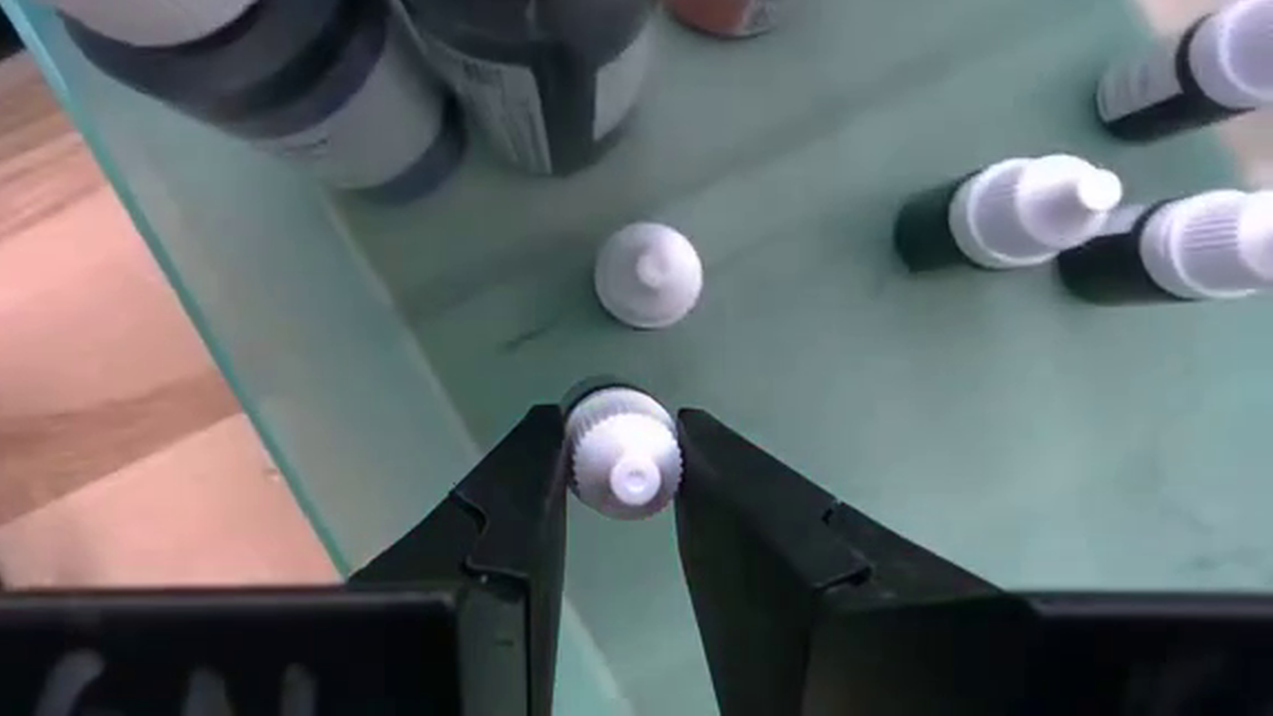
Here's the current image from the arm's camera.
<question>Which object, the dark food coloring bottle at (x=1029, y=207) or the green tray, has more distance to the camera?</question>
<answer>the green tray</answer>
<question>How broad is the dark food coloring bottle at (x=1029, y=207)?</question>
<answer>~1.8 centimetres</answer>
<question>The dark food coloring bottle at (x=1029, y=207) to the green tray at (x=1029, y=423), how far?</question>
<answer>~6.2 centimetres</answer>
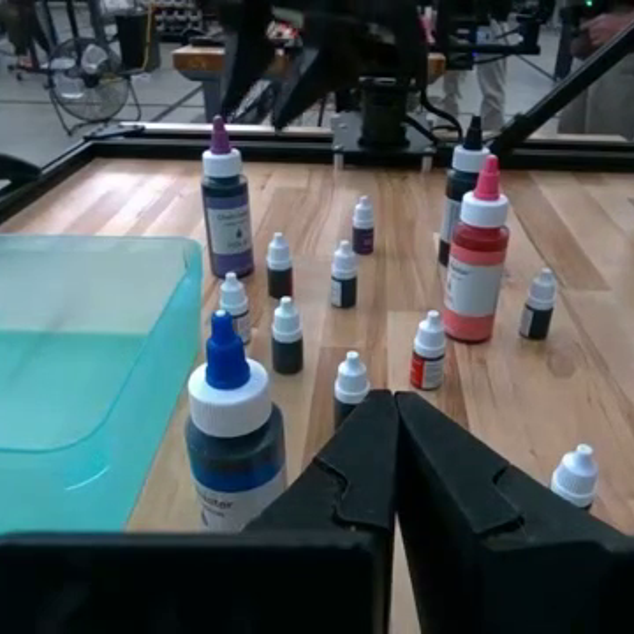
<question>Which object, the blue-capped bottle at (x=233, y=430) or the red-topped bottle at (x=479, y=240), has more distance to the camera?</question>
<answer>the red-topped bottle</answer>
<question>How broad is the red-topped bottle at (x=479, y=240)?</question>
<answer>~3.2 centimetres</answer>
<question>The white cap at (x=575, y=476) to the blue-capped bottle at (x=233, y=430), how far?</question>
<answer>~14.3 centimetres</answer>
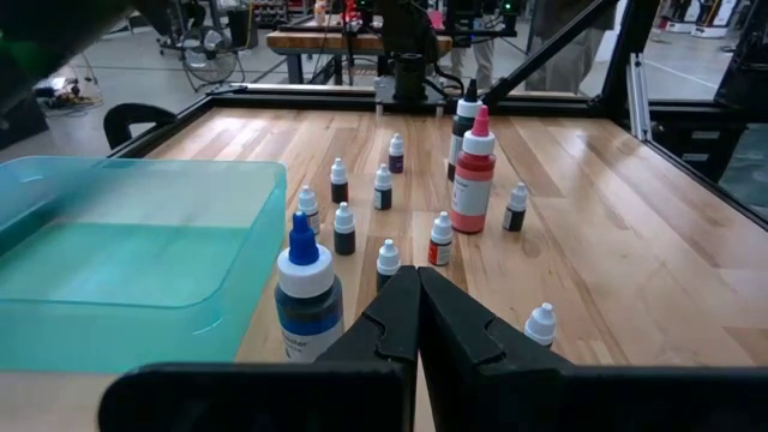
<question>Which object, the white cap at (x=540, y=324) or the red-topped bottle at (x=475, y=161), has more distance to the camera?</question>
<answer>the red-topped bottle</answer>
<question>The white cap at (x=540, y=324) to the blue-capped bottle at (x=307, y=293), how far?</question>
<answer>~14.3 centimetres</answer>
